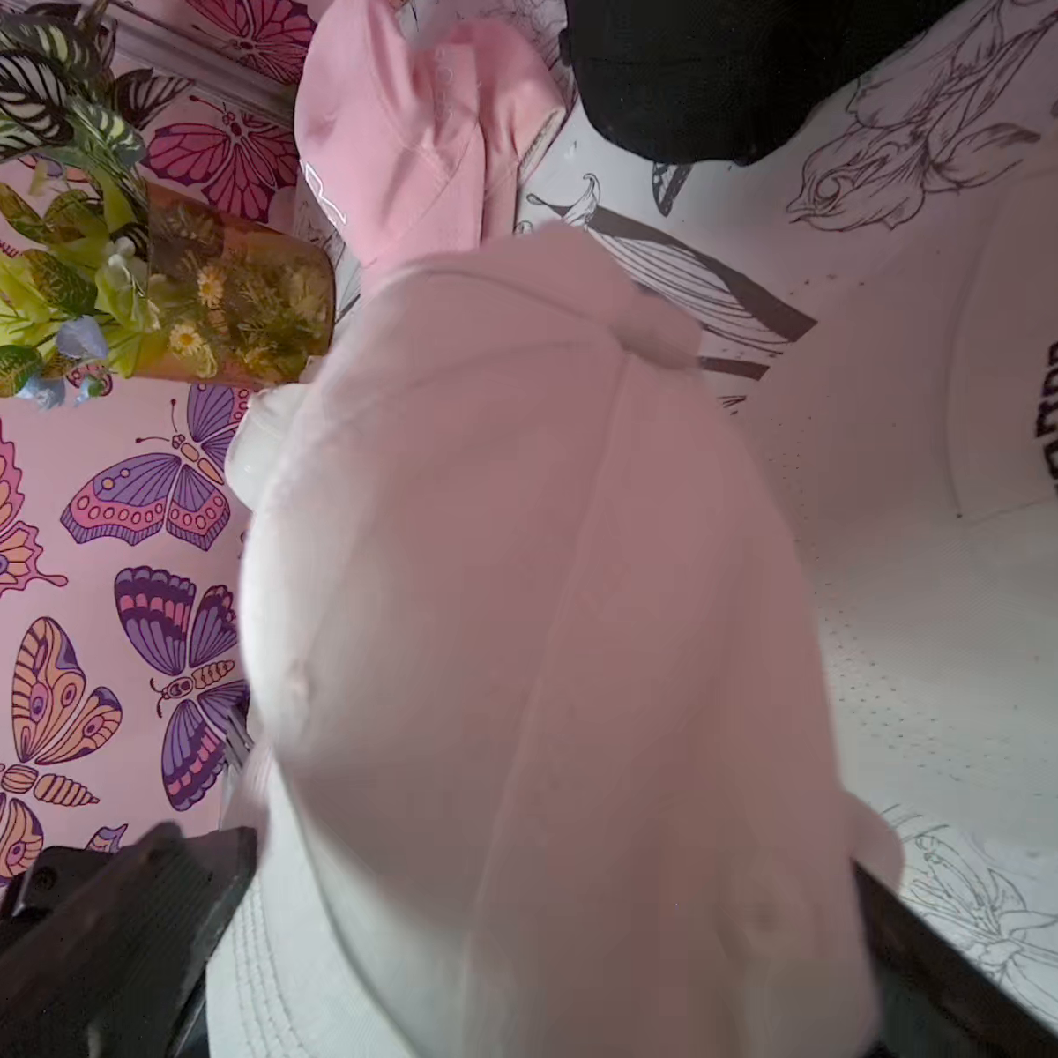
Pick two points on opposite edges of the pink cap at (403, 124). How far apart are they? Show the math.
Actual span ≈ 15.2 cm
Opposite edges: (302, 169), (543, 64)
Apparent span = √((543 - 302)² + (169 - 64)²) = 263 px
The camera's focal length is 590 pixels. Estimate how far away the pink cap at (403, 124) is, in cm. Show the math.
Distance from the camera = focal length × actual span / apparent span = 590 × 15.2 / 263 = 34.1 cm
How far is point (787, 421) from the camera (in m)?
0.229
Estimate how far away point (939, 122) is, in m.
0.200
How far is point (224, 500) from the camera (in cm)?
76.8
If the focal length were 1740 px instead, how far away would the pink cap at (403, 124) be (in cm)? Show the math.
Distance from the camera = focal length × actual span / apparent span = 1740 × 15.2 / 263 = 100.6 cm
